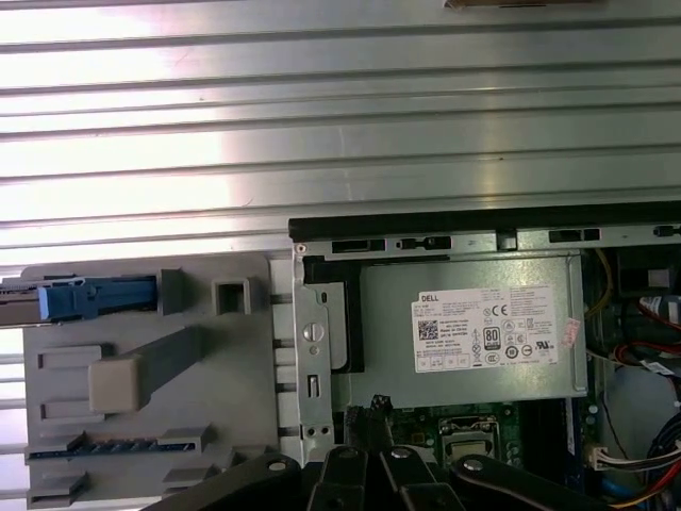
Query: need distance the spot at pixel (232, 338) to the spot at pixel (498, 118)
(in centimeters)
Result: Somewhere around 31.2 centimetres.
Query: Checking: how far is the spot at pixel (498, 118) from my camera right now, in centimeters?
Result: Approximately 38.5 centimetres.
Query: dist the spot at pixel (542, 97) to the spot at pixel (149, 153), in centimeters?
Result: Best guess: 36.3 centimetres.
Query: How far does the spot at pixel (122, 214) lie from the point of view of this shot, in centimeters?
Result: Somewhere near 37.5 centimetres.
